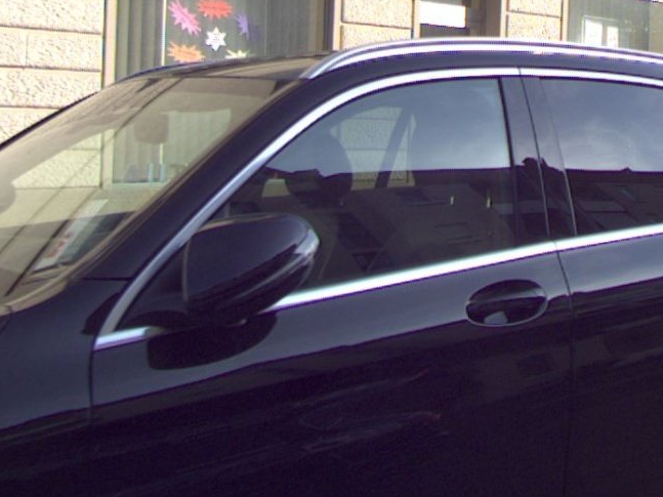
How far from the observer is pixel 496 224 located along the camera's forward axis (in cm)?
387

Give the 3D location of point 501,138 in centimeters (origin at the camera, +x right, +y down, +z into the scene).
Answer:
(40, -25, 238)

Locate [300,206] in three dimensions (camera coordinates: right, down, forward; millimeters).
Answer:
(-100, -139, 3506)

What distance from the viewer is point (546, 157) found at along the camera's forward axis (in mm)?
2409

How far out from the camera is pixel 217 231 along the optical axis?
3435mm

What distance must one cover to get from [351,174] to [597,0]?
9.29 metres

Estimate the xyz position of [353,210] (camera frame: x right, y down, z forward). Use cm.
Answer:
(7, -12, 332)

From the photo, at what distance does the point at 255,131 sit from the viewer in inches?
80.1

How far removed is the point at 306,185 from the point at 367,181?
0.32 meters

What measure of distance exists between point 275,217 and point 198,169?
161 centimetres

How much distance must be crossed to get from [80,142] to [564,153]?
1.17m

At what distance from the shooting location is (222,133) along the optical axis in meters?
2.09

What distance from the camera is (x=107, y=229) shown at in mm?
3252

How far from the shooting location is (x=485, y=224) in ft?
12.7

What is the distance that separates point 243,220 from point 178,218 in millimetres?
242

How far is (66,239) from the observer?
324cm

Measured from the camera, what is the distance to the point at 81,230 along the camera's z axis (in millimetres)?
3342

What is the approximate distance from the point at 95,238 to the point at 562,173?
1.57 m
